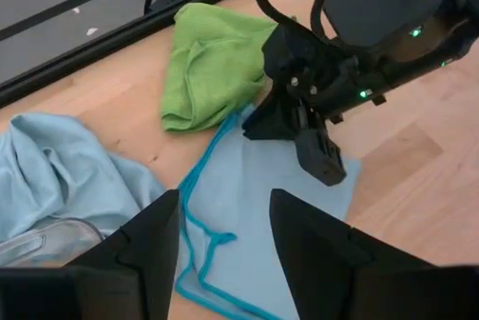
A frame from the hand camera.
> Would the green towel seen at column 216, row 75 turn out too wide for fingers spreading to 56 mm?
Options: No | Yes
Yes
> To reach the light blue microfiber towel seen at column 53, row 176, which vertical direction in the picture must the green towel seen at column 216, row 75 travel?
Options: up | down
down
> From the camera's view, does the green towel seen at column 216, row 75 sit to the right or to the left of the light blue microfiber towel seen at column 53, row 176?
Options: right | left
right
